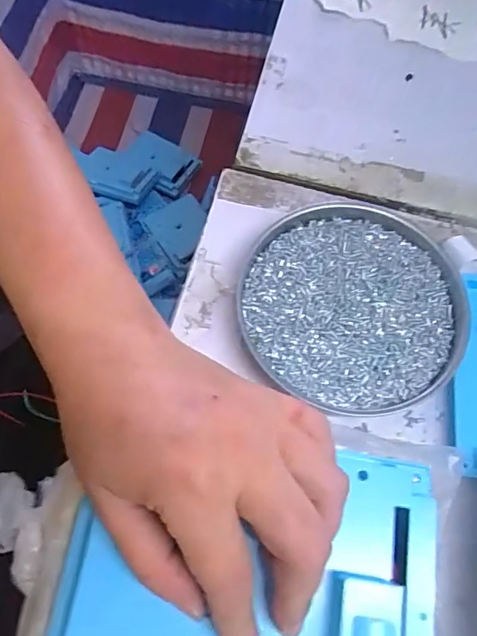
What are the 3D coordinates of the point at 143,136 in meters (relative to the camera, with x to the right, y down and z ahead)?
(-0.216, -0.415, 1.126)

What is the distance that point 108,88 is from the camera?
1.255 m

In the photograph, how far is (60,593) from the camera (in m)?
0.214

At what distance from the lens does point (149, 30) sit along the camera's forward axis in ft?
3.504

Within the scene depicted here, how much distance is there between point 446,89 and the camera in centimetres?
40.0

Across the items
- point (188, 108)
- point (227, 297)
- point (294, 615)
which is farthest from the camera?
point (188, 108)

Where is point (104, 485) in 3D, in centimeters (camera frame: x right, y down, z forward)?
(-5.1, 6.4, 18.7)

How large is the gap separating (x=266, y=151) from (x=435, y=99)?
0.148 m

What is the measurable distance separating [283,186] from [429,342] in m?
0.146

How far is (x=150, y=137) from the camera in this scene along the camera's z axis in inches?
44.20

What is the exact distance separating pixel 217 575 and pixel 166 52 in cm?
117.5

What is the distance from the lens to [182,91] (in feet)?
3.952

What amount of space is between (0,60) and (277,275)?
195mm

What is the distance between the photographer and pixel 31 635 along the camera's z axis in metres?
0.216

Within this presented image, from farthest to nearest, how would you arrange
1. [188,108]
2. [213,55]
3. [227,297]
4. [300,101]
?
1. [188,108]
2. [213,55]
3. [300,101]
4. [227,297]

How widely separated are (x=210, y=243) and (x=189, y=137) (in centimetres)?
108.1

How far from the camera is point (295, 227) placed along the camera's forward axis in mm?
323

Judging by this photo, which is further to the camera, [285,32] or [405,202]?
[285,32]

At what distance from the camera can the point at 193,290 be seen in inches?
12.61

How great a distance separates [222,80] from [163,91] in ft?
0.528

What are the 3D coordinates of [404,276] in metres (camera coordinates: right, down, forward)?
(0.106, -0.027, 0.317)

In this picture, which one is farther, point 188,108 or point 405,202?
point 188,108

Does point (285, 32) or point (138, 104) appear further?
point (138, 104)
